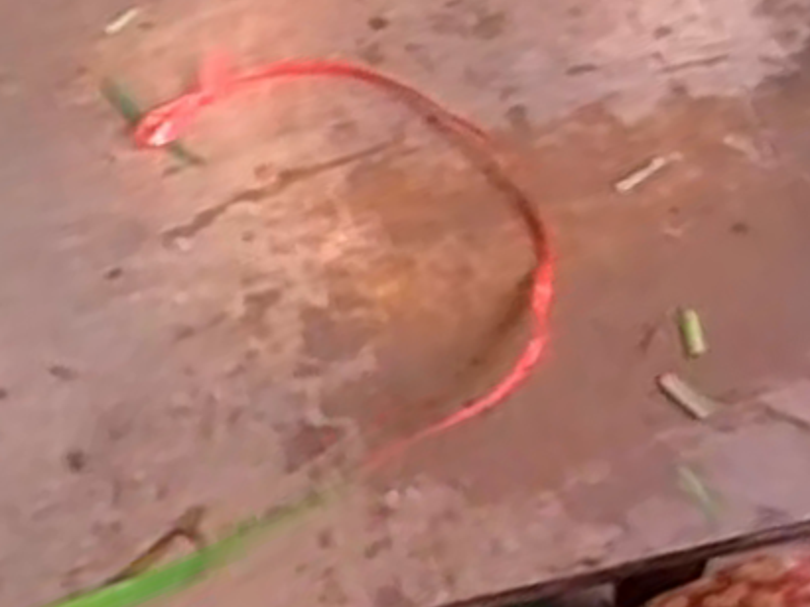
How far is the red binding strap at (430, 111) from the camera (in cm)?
55.4
